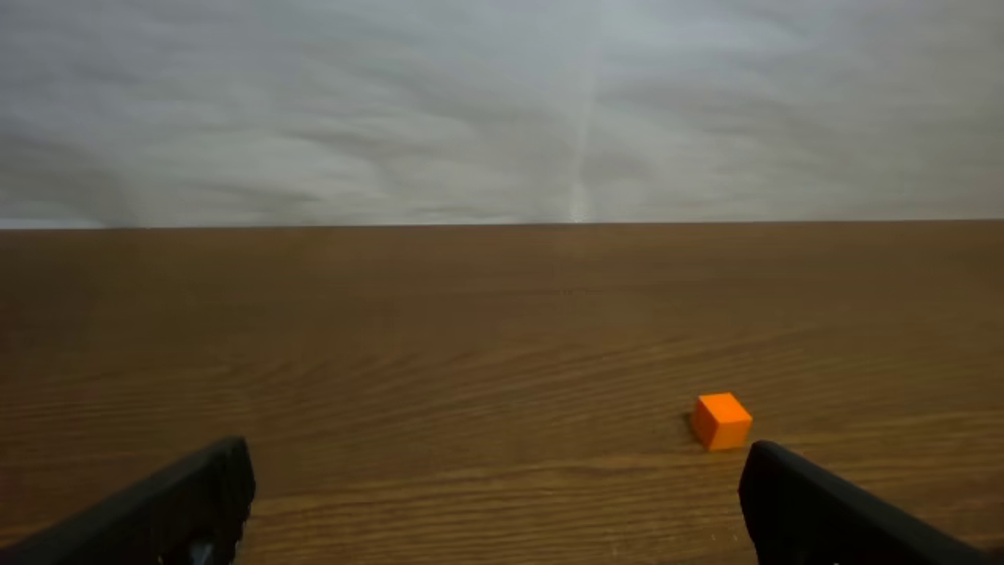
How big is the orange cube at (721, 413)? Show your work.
Physical size ≈ 3.7 cm
Endpoints: (721, 394), (721, 449)
Apparent size = 449 - 394 = 55 px
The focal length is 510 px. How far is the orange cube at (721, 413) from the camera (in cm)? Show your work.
Distance = focal length * physical size / apparent size = 510 * 3.7 / 55 = 34.3 cm
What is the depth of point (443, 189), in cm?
62.5
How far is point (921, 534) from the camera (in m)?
0.064
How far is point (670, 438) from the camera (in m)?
0.350
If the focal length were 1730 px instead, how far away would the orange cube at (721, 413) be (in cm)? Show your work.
Distance = focal length * physical size / apparent size = 1730 * 3.7 / 55 = 116.4 cm
